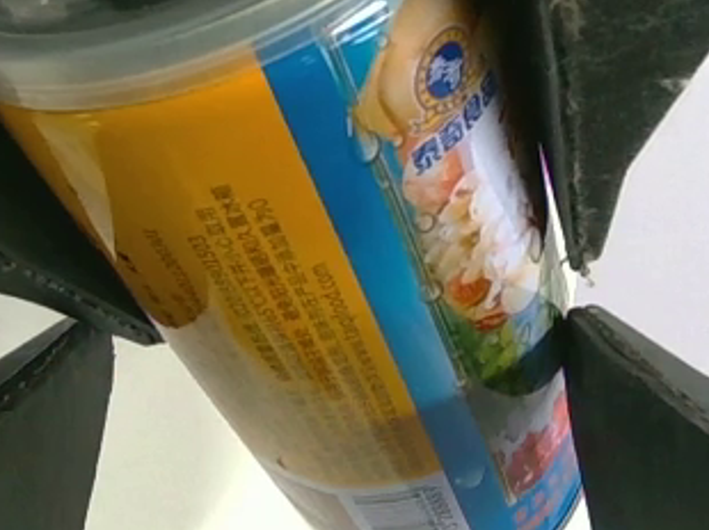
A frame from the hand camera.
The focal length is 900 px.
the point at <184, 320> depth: 0.106 m
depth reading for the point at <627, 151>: 0.106 m
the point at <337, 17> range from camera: 0.077 m
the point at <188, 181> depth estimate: 0.087 m
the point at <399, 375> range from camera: 0.111 m
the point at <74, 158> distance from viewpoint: 0.086 m
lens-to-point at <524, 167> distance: 0.111 m
